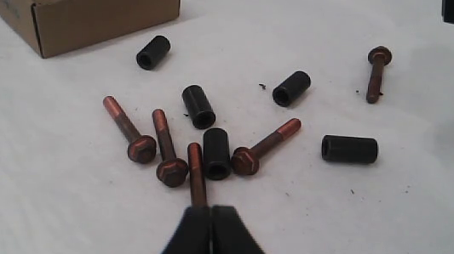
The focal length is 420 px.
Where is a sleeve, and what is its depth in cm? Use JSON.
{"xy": [216, 153], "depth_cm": 26.6}
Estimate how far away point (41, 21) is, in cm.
33.4
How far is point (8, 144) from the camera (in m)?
0.279
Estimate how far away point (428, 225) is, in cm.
25.6
